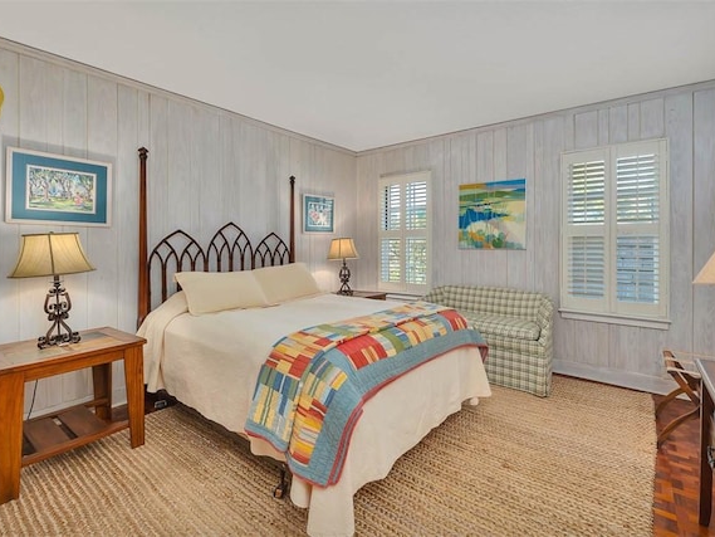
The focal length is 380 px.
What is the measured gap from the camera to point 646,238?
334cm

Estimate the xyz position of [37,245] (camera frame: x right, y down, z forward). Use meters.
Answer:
(-1.89, -0.13, 2.31)

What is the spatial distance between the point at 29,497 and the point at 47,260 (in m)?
1.27

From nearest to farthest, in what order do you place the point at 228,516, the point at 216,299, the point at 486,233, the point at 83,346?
the point at 228,516, the point at 83,346, the point at 216,299, the point at 486,233

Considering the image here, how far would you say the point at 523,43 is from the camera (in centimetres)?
252

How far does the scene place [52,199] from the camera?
2.74 metres

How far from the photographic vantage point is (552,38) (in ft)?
8.05

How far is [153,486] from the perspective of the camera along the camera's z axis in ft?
6.94

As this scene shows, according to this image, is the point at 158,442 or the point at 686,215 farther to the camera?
the point at 686,215

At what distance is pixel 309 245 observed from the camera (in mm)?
4756

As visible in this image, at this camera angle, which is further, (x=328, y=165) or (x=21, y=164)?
(x=328, y=165)

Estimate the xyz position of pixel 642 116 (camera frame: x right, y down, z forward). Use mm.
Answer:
(2519, -1341, 3337)

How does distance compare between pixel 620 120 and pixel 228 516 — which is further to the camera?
pixel 620 120

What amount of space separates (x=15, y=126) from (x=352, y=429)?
2.93 m

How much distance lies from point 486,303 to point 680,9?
2736mm

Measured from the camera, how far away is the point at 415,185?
4.88 m

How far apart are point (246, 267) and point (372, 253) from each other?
189 cm

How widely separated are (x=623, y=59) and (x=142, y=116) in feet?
12.2

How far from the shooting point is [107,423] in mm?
2555

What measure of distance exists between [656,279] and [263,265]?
3.72m

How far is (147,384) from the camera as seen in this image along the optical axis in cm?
291

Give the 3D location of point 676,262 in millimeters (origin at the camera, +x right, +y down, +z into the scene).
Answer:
(2726, -54, 3221)

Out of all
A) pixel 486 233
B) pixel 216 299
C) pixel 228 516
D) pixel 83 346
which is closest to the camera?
pixel 228 516
